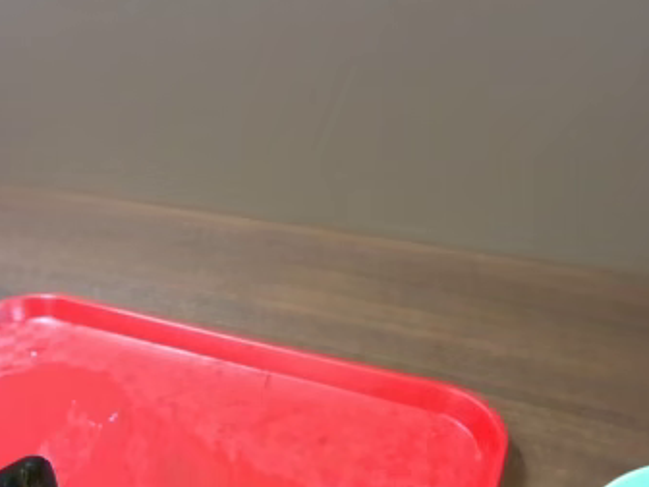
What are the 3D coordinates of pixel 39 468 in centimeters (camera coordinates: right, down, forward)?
(-4.1, 3.3, 9.2)

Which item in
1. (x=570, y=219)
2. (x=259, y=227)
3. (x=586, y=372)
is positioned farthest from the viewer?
(x=259, y=227)

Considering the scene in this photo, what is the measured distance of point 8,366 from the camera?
17.76 inches

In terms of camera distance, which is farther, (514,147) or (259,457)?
(514,147)

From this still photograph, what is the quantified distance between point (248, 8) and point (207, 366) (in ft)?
1.219

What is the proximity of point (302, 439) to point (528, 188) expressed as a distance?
1.135 feet

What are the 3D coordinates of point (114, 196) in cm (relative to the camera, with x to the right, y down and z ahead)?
(-25.7, -5.8, 79.0)

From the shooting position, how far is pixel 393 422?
1.267 ft

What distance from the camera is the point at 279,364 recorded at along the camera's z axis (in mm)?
437

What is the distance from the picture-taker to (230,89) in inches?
26.53

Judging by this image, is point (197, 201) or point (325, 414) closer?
point (325, 414)

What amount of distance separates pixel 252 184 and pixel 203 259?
4.95 inches

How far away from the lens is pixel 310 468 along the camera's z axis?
1.154 feet

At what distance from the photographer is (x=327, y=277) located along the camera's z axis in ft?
1.902

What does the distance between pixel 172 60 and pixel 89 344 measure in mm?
345

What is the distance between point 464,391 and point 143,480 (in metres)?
0.196

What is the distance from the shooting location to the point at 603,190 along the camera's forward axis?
56.5 centimetres

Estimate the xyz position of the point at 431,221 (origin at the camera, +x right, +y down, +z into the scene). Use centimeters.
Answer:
(11.1, -2.3, 64.2)

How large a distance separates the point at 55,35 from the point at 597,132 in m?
0.597

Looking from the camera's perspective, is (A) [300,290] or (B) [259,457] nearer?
(B) [259,457]

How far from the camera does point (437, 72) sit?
0.586m

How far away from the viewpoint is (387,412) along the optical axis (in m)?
0.394

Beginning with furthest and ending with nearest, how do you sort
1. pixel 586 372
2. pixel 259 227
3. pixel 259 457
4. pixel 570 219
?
pixel 259 227 > pixel 570 219 > pixel 586 372 > pixel 259 457
